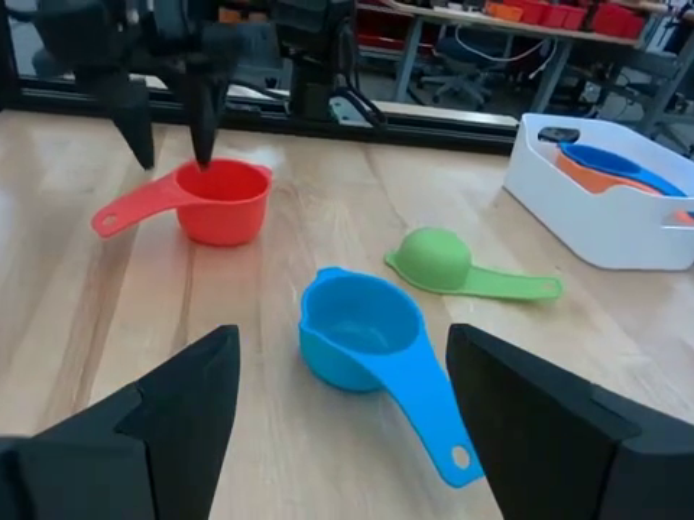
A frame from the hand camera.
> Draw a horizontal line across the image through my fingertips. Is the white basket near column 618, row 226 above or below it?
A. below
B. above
B.
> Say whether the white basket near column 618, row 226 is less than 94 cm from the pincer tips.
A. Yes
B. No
A.
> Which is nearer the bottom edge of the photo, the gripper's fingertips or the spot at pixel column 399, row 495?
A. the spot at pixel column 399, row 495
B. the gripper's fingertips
A.
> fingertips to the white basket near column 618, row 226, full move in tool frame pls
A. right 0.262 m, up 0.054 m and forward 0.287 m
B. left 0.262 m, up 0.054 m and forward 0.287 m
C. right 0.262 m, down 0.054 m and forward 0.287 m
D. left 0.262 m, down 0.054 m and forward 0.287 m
C.
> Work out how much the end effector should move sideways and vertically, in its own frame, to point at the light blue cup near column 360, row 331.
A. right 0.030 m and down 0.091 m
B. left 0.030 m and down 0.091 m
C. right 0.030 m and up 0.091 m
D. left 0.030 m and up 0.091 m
A.
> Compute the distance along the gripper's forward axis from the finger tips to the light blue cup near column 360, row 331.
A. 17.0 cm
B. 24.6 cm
A.
